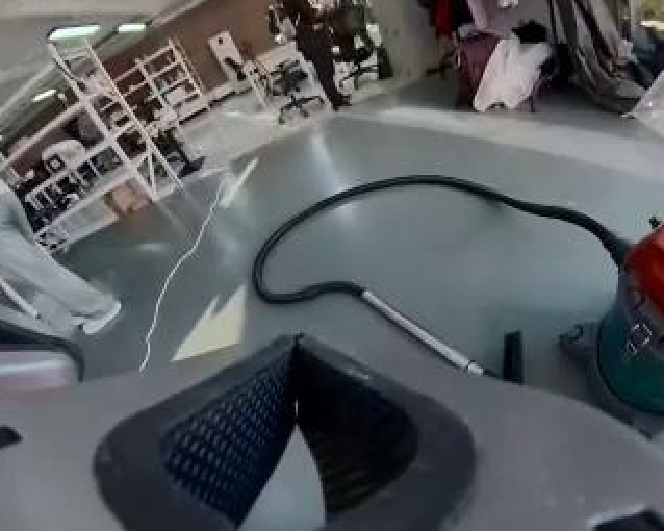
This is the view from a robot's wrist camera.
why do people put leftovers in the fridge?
the cold slows down bacteria so the food keeps longer.
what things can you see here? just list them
vacuum, black hose, metal wand, white cable, shelves, office chairs, people, clothes
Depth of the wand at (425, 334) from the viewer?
Somewhere near 0.95 metres.
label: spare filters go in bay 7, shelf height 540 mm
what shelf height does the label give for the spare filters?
540 mm
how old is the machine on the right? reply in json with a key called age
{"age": "can't tell from the photo"}
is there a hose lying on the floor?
yes, a hose is lying curved across the floor.
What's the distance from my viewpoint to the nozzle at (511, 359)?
About 0.76 metres from the camera.
